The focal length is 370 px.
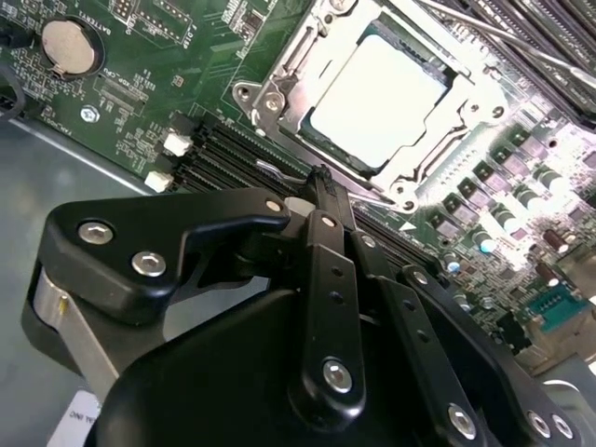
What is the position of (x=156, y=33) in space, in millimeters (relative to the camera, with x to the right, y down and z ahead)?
(-56, -75, 146)

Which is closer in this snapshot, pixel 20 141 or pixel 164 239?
pixel 164 239

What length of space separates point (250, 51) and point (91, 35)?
0.206 feet

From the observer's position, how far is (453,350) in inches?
3.96

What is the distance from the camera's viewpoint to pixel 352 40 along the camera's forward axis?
0.459ft

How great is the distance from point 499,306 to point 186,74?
0.211 m

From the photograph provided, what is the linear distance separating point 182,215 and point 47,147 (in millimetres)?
113

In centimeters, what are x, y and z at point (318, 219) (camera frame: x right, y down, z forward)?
(0.7, 0.0, 12.0)

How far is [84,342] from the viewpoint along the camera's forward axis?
0.229 feet

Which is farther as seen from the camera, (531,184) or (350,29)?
(531,184)

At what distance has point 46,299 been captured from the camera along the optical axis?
3.00 inches

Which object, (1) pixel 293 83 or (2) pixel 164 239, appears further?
(1) pixel 293 83

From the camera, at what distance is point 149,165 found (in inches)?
6.93

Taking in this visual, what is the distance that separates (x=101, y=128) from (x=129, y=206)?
102 mm

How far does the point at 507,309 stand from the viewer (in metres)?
0.218

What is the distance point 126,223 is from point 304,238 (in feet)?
0.168

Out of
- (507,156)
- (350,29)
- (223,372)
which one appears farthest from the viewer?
(507,156)

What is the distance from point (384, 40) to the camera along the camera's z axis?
139mm

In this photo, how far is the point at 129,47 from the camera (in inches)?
5.88

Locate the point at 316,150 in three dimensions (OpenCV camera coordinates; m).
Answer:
(0.009, -0.031, 0.165)

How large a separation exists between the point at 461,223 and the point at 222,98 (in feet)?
0.426

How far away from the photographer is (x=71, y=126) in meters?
0.167

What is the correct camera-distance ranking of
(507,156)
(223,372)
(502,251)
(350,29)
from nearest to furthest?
(223,372)
(350,29)
(507,156)
(502,251)
